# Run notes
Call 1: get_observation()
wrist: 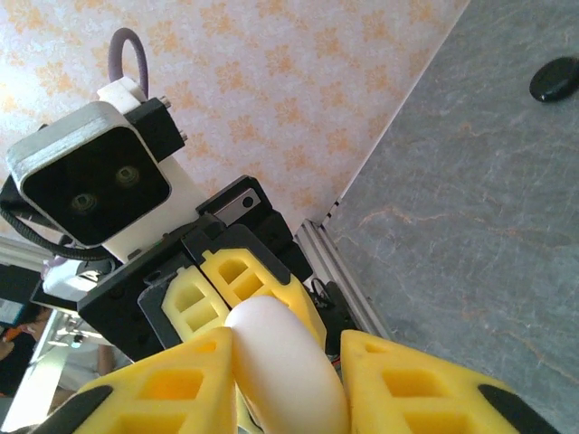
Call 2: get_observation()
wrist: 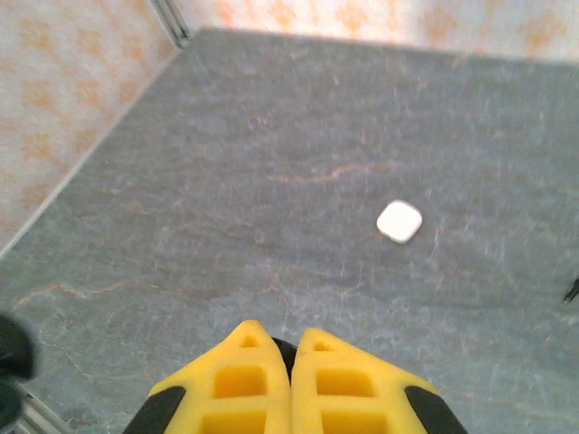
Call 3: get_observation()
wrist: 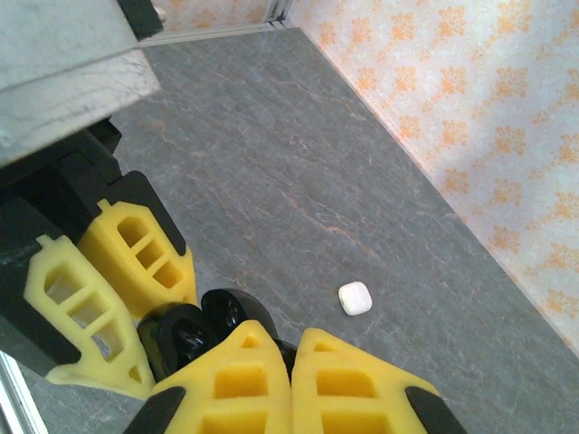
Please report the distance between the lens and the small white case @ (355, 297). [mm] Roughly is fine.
~505 mm
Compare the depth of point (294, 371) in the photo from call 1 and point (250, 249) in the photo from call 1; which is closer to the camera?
point (294, 371) in the photo from call 1
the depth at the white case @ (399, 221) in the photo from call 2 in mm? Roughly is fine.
~417 mm
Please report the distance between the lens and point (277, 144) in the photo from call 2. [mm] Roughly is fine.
~550 mm
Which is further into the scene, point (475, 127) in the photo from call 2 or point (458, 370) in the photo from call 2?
point (475, 127) in the photo from call 2
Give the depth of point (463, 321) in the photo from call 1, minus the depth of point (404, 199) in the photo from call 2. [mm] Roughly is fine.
-72 mm
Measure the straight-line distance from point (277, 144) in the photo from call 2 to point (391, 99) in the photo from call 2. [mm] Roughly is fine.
~188 mm
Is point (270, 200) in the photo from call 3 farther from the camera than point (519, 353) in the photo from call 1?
yes
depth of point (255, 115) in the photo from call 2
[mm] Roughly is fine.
~594 mm
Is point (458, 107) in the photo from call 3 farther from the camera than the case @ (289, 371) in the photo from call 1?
yes
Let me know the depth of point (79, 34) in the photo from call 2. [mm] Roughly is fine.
~652 mm
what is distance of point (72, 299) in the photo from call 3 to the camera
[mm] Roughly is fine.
~108 mm
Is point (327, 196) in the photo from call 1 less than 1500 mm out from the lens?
yes
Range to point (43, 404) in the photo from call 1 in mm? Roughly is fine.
~812 mm
